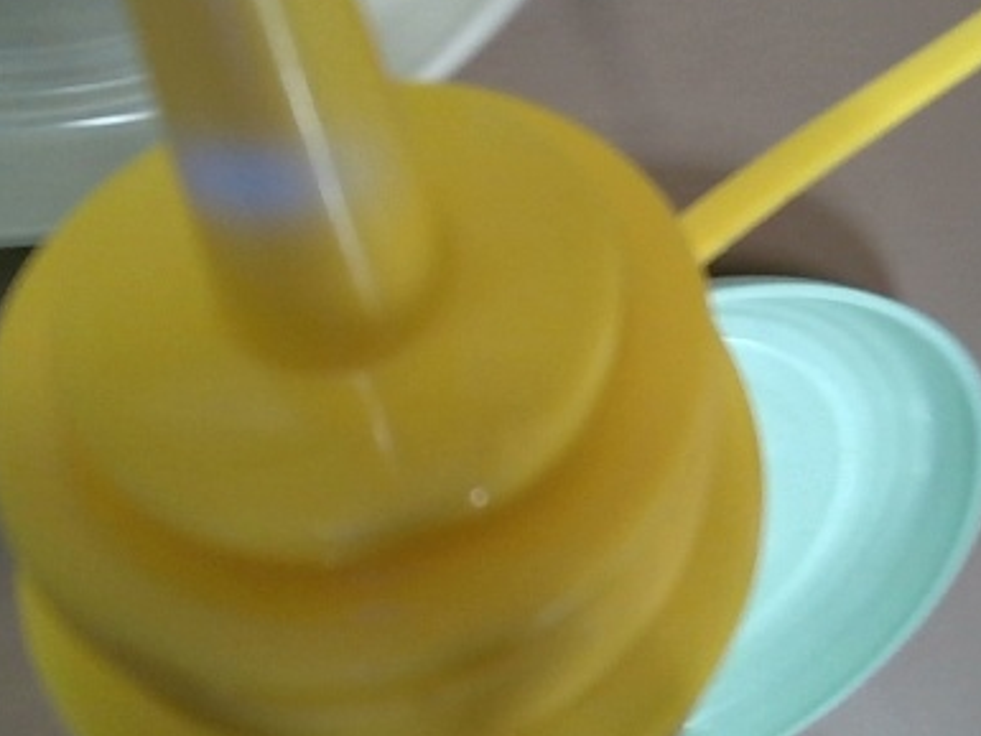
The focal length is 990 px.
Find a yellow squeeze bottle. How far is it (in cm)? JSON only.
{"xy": [368, 439], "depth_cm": 7.3}
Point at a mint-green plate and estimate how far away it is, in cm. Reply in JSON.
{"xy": [877, 421], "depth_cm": 28.1}
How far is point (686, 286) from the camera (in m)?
0.091
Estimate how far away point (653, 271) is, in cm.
8.8
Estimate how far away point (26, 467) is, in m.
0.078
